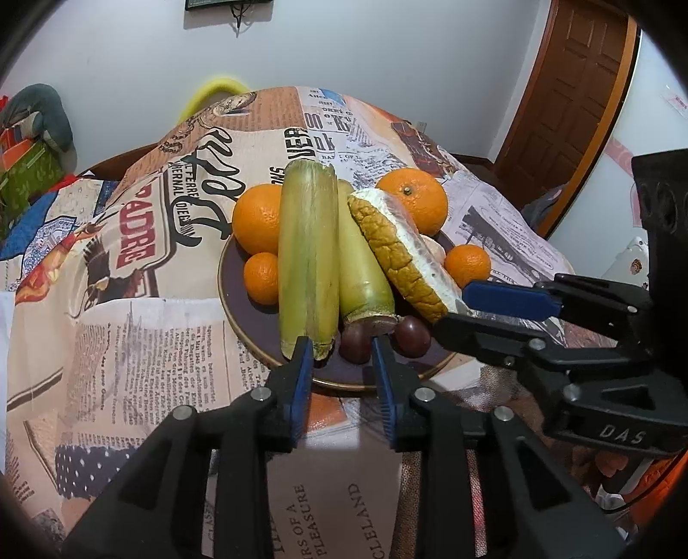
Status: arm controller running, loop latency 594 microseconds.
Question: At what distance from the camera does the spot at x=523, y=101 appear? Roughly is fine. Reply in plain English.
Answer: 54 inches.

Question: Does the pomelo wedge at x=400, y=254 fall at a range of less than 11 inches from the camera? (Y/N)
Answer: Y

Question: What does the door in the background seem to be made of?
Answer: Brown wood

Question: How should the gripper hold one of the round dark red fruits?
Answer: Gently, to avoid squashing it

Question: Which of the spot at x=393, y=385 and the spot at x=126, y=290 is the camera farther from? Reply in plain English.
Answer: I'd go with the spot at x=126, y=290.

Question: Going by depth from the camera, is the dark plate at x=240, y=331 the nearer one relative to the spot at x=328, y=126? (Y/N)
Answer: Y

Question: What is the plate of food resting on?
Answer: It rests on a surface covered with a newspaper-print cloth.

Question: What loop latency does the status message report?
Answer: 594 microseconds

